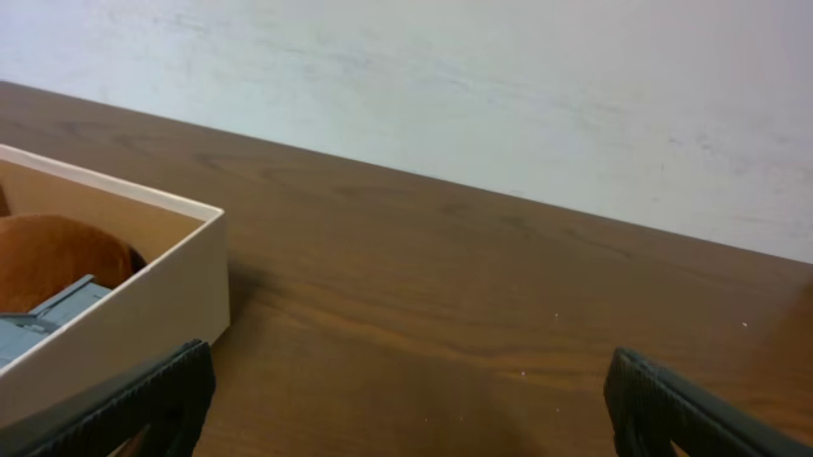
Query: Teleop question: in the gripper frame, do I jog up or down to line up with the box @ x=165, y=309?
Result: Down.
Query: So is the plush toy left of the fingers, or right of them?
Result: Left.
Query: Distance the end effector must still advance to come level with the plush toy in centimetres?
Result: 14.1 cm.
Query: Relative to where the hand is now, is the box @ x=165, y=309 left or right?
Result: Left.
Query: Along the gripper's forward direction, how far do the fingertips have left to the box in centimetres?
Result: 11.5 cm.
